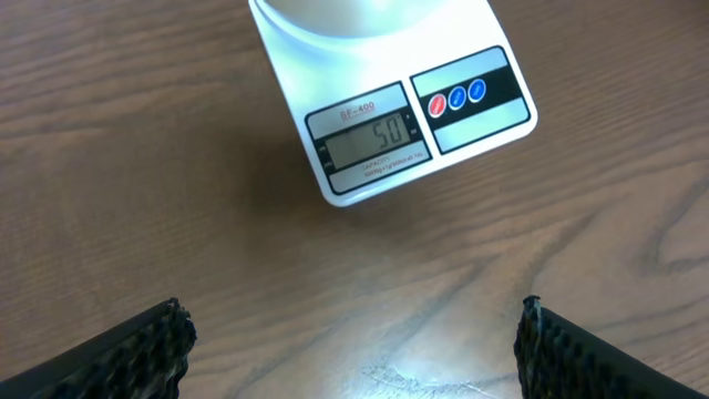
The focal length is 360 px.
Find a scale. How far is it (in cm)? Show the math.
Position in the image: (410, 99)
Opposite edges: (289, 107), (500, 24)
Size in the image = √((500 - 289)² + (107 - 24)²) = 227 px
Actual size ≈ 15.3 cm
Depth = focal length × actual size / size in the image = 360 × 15.3 / 227 = 24.3 cm
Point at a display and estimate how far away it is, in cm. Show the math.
Position in the image: (378, 136)
Opposite edges: (331, 154), (404, 126)
Size in the image = √((404 - 331)² + (154 - 126)²) = 78 px
Actual size ≈ 5.0 cm
Depth = focal length × actual size / size in the image = 360 × 5.0 / 78 = 23.1 cm
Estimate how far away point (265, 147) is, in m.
0.24
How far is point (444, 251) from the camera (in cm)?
23.3
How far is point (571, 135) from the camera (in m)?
0.25
